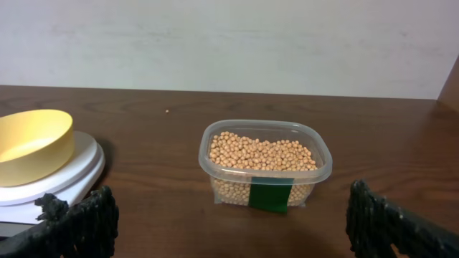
Prompt: Gripper needs to go left or right to reach the white scale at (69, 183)?
Response: Left.

Prompt: The distance from the gripper fingertips to the pale yellow bowl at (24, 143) is what?
Response: About 0.36 metres.

Prompt: Is the target, the green label, left or right of where the fingers are?
Response: Right.

Prompt: How far must I push the gripper forward so the fingertips line up with the white scale?
Response: About 0.16 metres.

Prompt: Forward distance along the gripper's axis, fingertips to the green label?
Response: About 0.15 metres.

